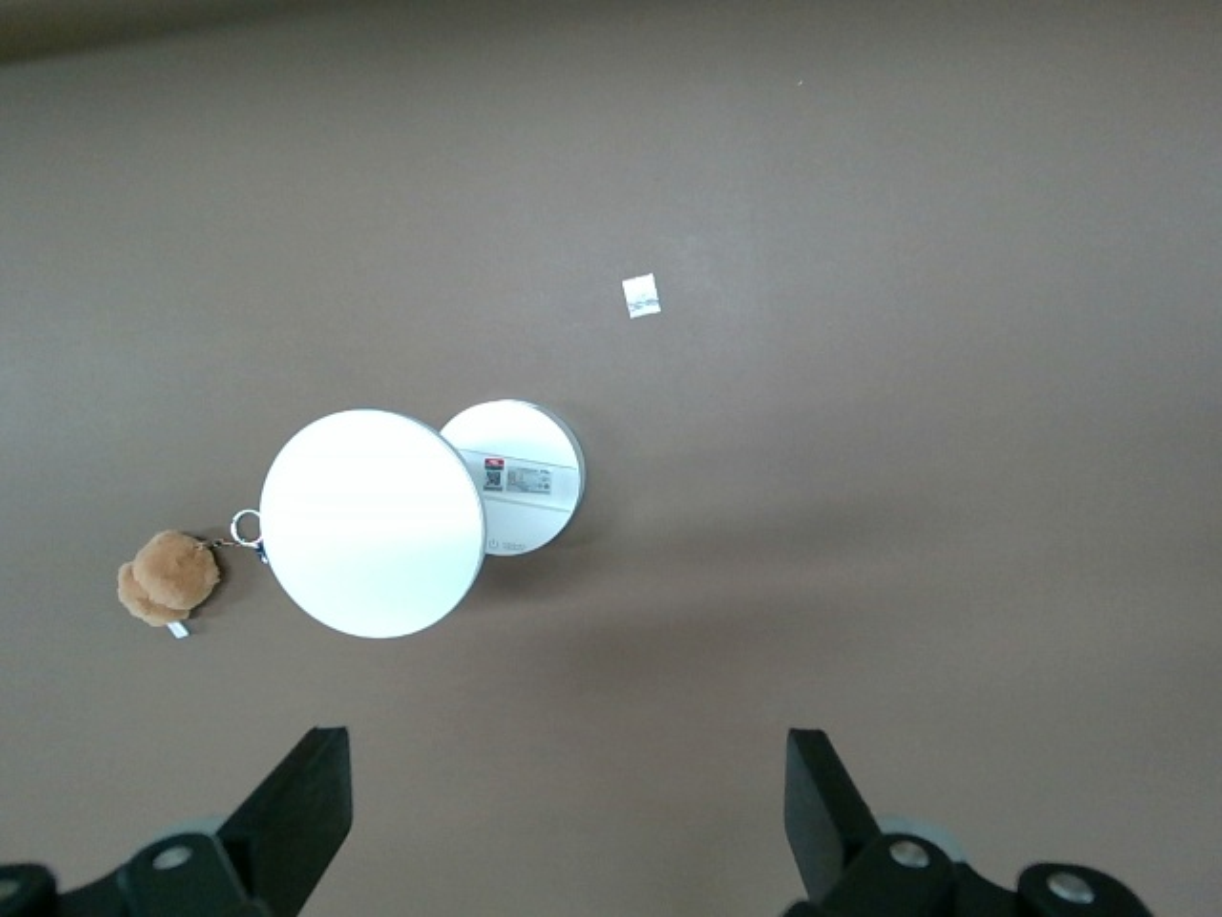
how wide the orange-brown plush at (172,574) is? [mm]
78 millimeters
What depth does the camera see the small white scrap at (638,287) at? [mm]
568 millimeters
